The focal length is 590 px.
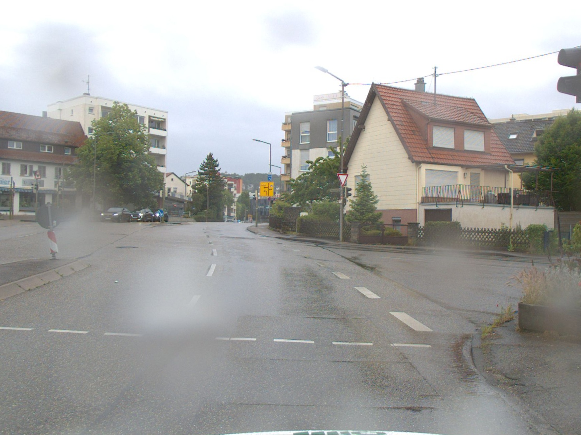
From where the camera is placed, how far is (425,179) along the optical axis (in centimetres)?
3256

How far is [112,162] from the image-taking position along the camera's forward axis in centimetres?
7174

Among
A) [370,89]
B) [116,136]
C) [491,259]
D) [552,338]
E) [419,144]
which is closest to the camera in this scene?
[552,338]

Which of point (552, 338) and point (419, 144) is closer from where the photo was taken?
point (552, 338)

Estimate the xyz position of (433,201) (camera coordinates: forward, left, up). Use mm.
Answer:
(32791, -8022, 863)

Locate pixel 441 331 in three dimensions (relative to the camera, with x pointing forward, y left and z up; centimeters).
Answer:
(770, -199, -144)

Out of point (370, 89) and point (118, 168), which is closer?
point (370, 89)

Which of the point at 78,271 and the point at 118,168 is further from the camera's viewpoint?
the point at 118,168

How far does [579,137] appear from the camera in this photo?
39.1m

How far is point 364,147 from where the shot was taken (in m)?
37.1

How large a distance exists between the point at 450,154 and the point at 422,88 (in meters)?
5.72

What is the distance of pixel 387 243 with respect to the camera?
29.7m

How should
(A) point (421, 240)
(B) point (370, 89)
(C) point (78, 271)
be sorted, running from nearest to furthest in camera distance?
(C) point (78, 271)
(A) point (421, 240)
(B) point (370, 89)

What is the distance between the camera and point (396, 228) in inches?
1363

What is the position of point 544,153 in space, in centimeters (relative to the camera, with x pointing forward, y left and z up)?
(4005, -1760, 427)

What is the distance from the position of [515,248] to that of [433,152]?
957cm

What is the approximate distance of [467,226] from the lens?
3001 centimetres

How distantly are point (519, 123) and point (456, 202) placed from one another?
32516mm

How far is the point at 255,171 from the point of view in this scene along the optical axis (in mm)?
62424

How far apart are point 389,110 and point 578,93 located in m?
29.1

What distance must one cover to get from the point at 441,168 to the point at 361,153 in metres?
6.08

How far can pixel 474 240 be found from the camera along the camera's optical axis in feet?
87.6

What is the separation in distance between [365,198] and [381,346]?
25.4 metres
